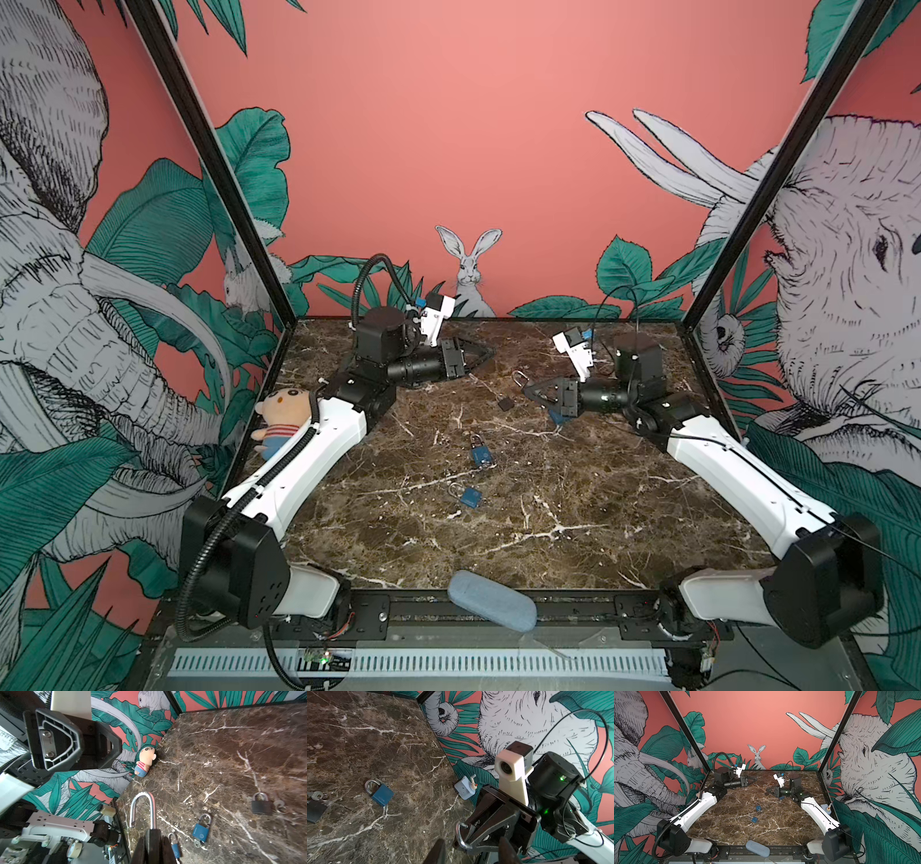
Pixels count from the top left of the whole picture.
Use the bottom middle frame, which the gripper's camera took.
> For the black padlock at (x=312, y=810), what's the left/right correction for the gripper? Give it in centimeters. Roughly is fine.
Left 29 cm.
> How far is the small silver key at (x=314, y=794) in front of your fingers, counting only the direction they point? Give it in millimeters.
174 mm.
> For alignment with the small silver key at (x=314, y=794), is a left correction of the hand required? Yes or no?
Yes.
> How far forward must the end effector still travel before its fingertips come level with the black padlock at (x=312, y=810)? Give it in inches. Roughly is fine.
6 in.
